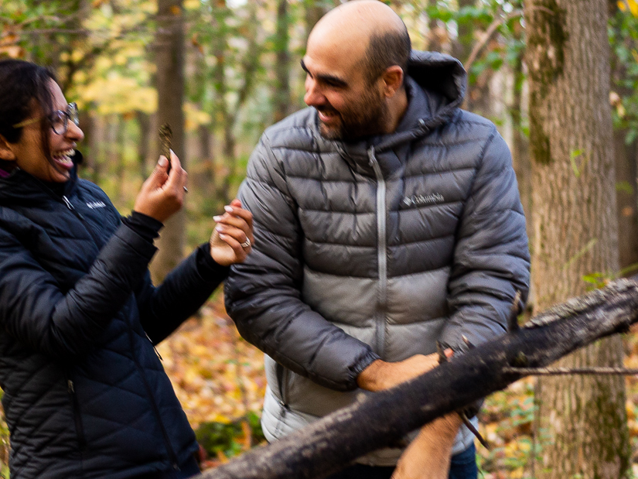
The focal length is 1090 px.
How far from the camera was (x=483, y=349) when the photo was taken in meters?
2.76

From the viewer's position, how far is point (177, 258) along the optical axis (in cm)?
1475

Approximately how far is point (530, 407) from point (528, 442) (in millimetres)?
391

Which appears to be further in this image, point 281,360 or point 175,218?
point 175,218

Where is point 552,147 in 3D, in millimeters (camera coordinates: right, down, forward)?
(1256, -501, 6070)

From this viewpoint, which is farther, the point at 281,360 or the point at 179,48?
the point at 179,48

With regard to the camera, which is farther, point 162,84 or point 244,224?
point 162,84

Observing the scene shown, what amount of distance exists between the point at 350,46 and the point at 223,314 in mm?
14009

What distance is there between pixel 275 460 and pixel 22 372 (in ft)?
2.48

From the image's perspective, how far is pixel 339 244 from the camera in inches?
121

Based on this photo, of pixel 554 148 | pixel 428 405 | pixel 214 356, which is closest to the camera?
pixel 428 405

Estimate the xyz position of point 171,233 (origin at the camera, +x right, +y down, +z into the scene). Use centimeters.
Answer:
(-200, -8, 1467)

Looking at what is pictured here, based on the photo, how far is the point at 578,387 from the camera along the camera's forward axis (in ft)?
19.9

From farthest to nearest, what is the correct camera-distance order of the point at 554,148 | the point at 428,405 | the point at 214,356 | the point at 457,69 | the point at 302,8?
the point at 302,8 → the point at 214,356 → the point at 554,148 → the point at 457,69 → the point at 428,405

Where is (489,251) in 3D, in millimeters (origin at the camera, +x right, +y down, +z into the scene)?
(464, 34, 3070)

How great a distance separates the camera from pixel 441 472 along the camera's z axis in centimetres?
287

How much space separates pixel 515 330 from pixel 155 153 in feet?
60.8

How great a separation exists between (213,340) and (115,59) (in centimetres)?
382

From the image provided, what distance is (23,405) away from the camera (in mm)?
2717

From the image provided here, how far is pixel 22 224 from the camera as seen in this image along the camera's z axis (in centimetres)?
273

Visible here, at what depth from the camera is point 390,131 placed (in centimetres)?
311

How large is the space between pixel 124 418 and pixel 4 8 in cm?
770

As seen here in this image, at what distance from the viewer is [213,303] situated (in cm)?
1675
